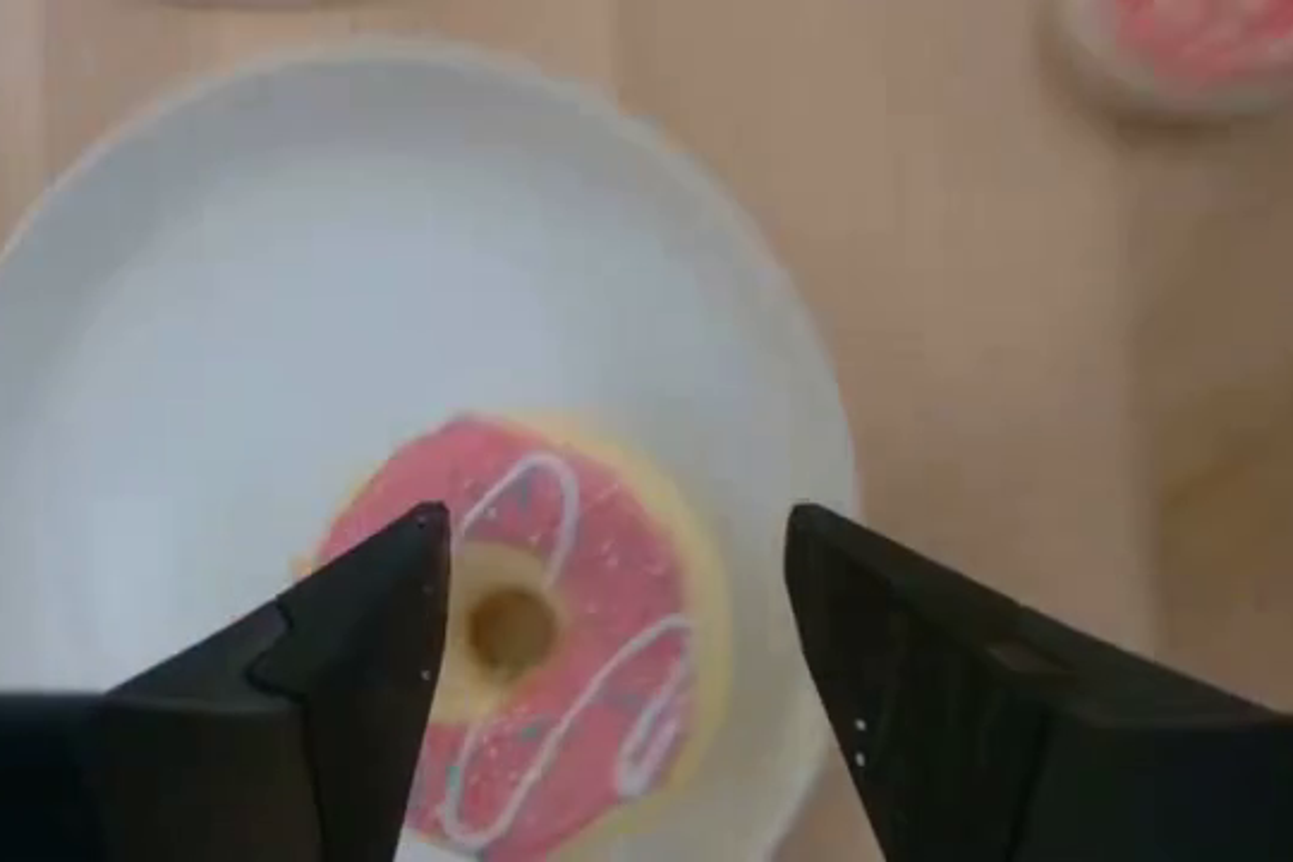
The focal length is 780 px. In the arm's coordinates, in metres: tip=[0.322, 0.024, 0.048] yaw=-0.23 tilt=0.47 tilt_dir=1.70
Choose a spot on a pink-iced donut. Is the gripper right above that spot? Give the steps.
Pink-iced donut: pixel (530, 635)
Spot straight below the gripper: (627, 550)
Error right in the picture ≈ -0.019 m
Error up in the picture ≈ -0.017 m
Picture right, in the arm's axes = (cos(yaw), sin(yaw)) = (cos(-0.23), sin(-0.23)) = (0.974, -0.228)
Picture up, in the arm's axes = (-sin(yaw), cos(yaw)) = (0.228, 0.974)
Move = error right · picture right + error up · picture up = -0.019 · (0.974, -0.228) + (-0.017) · (0.228, 0.974) = (-0.022, -0.012) m
Goal = tip + move = (0.322, 0.024) + (-0.022, -0.012) = (0.300, 0.012) m
Length of the move = √((-0.022)² + (-0.012)²) = 0.025 m
Lined up (within 0.02 m)? 0.025 ≥ 0.02, so no
